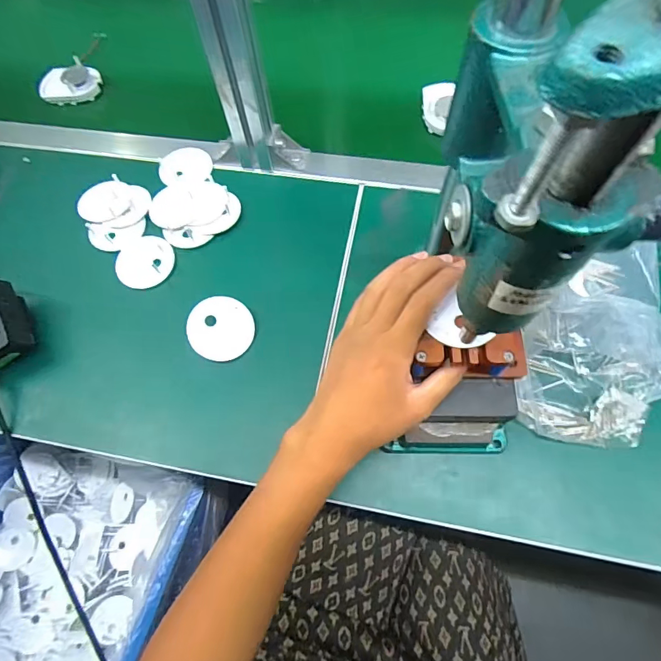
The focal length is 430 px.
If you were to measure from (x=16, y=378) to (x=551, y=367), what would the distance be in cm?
51.1

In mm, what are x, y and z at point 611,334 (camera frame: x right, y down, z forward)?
(264, 3, 407)

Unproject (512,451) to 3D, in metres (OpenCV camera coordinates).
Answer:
(0.157, 0.105, 0.376)

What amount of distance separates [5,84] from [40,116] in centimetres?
6.8

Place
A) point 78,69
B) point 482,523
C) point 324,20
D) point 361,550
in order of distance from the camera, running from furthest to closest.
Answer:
point 324,20 → point 78,69 → point 361,550 → point 482,523

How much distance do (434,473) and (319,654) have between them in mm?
222

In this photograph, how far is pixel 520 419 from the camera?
0.383 metres

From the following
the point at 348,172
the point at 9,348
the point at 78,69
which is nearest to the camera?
the point at 9,348

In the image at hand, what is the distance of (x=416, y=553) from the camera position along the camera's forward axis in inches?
19.52

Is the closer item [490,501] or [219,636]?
[219,636]

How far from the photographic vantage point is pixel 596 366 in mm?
399

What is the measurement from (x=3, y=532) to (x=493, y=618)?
73.3 cm

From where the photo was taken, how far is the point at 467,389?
1.122ft

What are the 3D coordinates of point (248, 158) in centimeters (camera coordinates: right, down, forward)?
(-9.5, -19.9, 50.4)

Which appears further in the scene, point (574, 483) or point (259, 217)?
point (259, 217)

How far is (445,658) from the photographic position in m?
0.434

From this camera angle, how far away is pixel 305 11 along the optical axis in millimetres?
794

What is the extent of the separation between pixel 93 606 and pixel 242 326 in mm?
535

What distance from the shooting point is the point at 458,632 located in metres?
0.445

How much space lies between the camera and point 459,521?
0.361 meters

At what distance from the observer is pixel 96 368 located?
422 millimetres

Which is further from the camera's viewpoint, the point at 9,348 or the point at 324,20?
the point at 324,20
